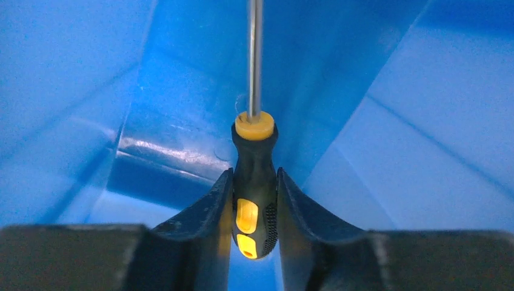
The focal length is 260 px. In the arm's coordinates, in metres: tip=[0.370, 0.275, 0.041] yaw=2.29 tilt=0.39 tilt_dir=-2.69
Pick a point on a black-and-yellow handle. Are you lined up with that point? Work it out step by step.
Black-and-yellow handle: pixel (254, 182)
Going straight down, the gripper lands at: (256, 175)
Offset right in the picture ≈ -0.003 m
Offset up in the picture ≈ 0.013 m, ignoring height (the point only appears below the landing spot because of the viewpoint)
Picture right, in the arm's axes = (cos(yaw), sin(yaw)) = (cos(2.29), sin(2.29)) = (-0.659, 0.752)
Picture up, in the arm's axes = (-sin(yaw), cos(yaw)) = (-0.752, -0.659)
Move = offset right · picture right + offset up · picture up = -0.003 · (-0.659, 0.752) + 0.013 · (-0.752, -0.659) = (-0.008, -0.011) m
Goal = tip + move = (0.370, 0.275) + (-0.008, -0.011) = (0.362, 0.264) m
Distance to move = √((-0.008)² + (-0.011)²) = 0.014 m
Lined up (within 0.02 m)? 0.014 < 0.02, so yes
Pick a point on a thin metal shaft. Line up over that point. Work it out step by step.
Thin metal shaft: pixel (254, 54)
Going straight down, the gripper lands at: (256, 175)
Offset right in the picture ≈ -0.002 m
Offset up in the picture ≈ 0.068 m
Picture right, in the arm's axes = (cos(yaw), sin(yaw)) = (cos(2.29), sin(2.29)) = (-0.659, 0.752)
Picture up, in the arm's axes = (-sin(yaw), cos(yaw)) = (-0.752, -0.659)
Move = offset right · picture right + offset up · picture up = -0.002 · (-0.659, 0.752) + 0.068 · (-0.752, -0.659) = (-0.050, -0.046) m
Goal = tip + move = (0.370, 0.275) + (-0.050, -0.046) = (0.320, 0.229) m
Distance to move = √((-0.050)² + (-0.046)²) = 0.068 m
Lined up already (within 0.02 m)? 0.068 ≥ 0.02, so no
